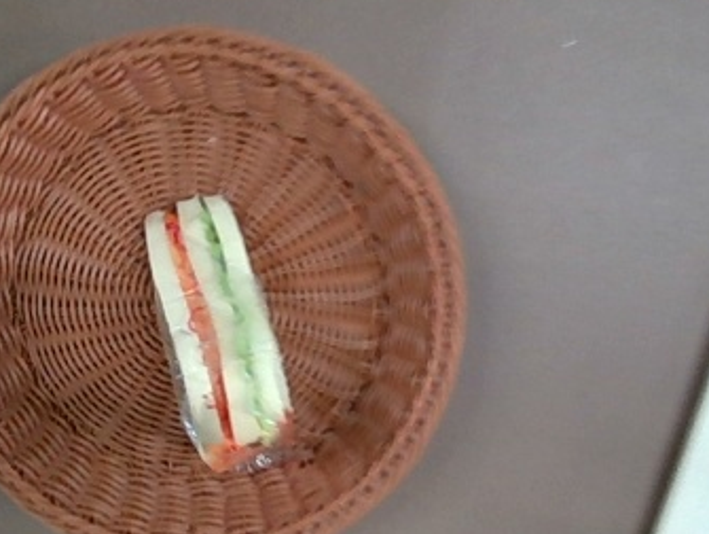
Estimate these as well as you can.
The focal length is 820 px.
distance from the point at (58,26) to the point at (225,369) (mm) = 229
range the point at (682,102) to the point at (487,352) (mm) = 182
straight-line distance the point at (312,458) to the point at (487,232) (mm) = 170
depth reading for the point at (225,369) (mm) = 396
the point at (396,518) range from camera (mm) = 512
